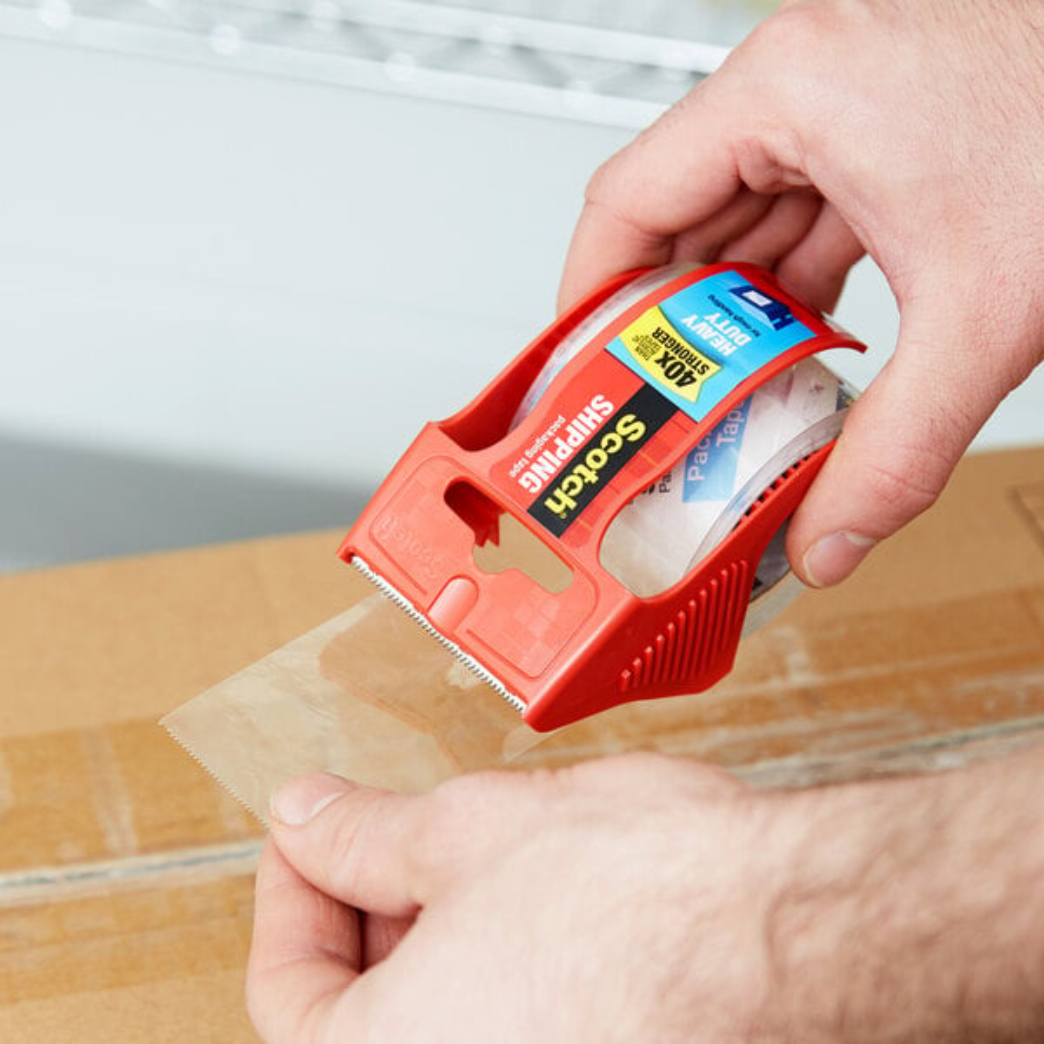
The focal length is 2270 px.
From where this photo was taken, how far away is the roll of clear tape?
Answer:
0.470 m
